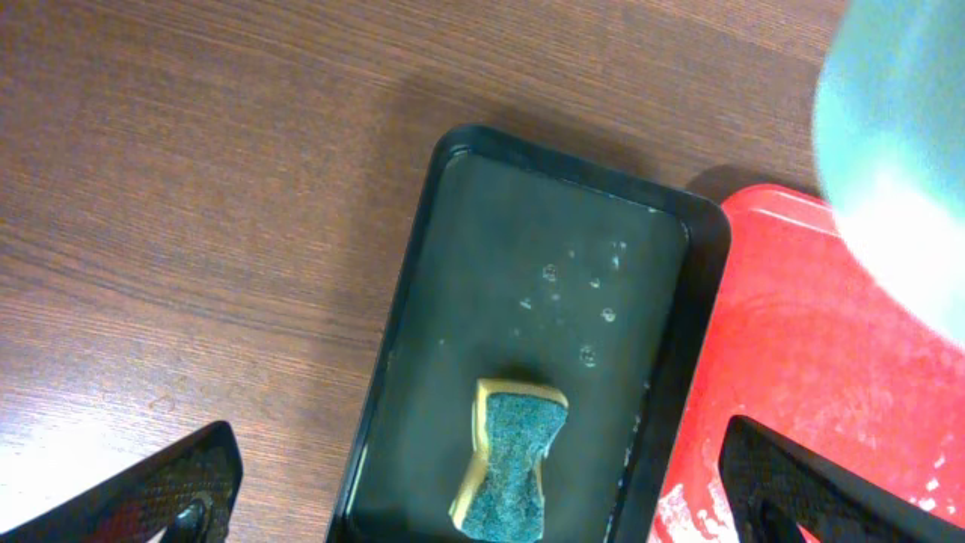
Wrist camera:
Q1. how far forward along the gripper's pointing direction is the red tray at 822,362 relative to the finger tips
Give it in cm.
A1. About 21.8cm.

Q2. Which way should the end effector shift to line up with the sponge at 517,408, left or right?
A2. Right.

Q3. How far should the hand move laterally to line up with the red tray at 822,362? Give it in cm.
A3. 24.6cm right.

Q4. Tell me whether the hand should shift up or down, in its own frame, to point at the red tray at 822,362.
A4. Down.

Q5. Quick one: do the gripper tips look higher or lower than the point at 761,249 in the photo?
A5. Lower.

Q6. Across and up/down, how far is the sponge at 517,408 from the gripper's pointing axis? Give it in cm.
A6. 2.0cm right; 12.9cm down.

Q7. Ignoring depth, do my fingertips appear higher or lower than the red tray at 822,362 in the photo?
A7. Lower.

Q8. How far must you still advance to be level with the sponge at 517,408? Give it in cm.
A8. About 15.7cm.

